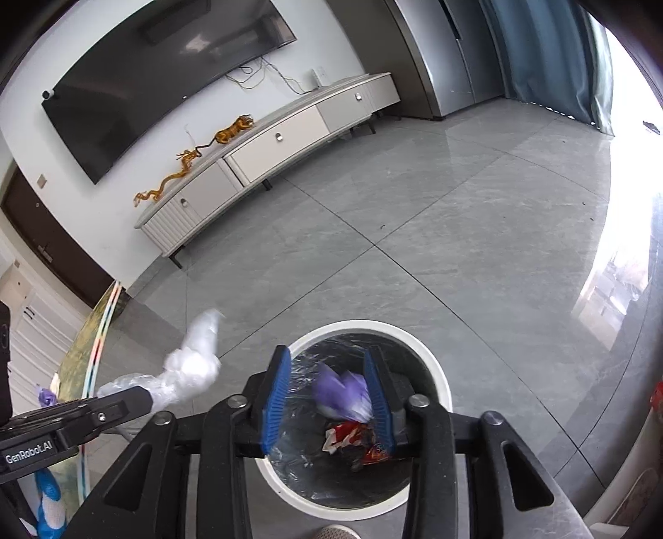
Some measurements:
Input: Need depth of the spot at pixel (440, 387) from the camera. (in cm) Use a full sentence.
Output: As far as I can tell, the spot at pixel (440, 387) is 23.4 cm from the camera.
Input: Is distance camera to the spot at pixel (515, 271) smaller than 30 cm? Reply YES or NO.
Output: NO
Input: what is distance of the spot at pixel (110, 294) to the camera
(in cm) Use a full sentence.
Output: In this image, the depth of the spot at pixel (110, 294) is roughly 30.5 cm.
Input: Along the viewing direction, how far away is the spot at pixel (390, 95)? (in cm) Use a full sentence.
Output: The range from the camera to the spot at pixel (390, 95) is 127.2 cm.
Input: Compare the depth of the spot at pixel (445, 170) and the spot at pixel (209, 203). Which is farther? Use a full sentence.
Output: Between the spot at pixel (209, 203) and the spot at pixel (445, 170), the one that lies farther from the camera is the spot at pixel (209, 203).
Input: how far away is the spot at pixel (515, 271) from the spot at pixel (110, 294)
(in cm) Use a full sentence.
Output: Between the spot at pixel (110, 294) and the spot at pixel (515, 271), the distance is 86.9 cm.
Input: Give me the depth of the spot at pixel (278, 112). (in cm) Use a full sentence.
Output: Seen from the camera, the spot at pixel (278, 112) lies at a depth of 122.7 cm.
